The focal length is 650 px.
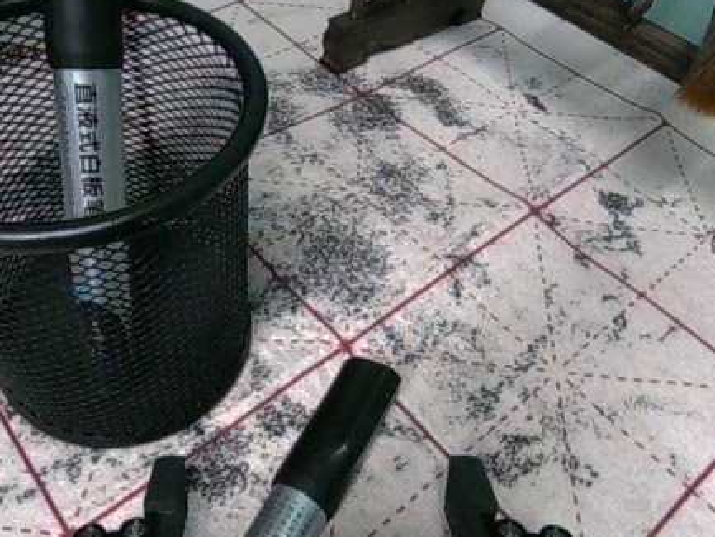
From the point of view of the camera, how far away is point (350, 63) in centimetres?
31.5

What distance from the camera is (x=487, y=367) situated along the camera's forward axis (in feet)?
0.723

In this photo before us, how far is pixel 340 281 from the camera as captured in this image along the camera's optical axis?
234mm

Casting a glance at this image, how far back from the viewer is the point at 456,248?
251 mm

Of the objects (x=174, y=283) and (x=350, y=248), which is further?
(x=350, y=248)

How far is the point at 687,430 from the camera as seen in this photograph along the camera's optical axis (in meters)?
0.216

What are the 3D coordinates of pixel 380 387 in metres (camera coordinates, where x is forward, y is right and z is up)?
(0.190, 0.006, -0.034)

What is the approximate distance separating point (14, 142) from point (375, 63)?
7.46 inches

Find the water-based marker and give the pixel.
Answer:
(342, 410)

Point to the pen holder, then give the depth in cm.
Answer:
[93,323], 14.4 cm

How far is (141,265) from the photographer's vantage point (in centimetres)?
13.5

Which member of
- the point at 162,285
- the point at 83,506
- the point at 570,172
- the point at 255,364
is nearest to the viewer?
the point at 162,285

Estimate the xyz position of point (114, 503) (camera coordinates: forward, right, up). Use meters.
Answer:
(0.175, -0.068, -0.066)

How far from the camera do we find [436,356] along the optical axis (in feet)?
0.723

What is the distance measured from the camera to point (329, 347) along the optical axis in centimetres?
21.7

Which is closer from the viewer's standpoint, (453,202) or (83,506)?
(83,506)

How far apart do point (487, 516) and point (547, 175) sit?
0.174 meters

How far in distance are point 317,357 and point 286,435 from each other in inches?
1.14

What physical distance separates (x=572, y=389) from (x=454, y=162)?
10.9cm
